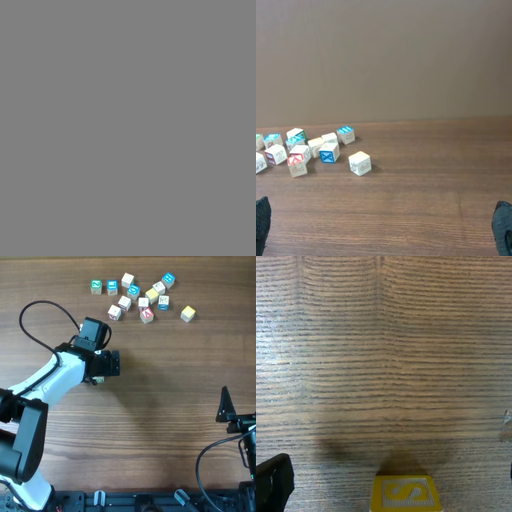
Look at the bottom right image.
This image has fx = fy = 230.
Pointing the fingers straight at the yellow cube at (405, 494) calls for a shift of 0.0 in to the right and 0.6 in down.
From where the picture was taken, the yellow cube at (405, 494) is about 4.0 in away.
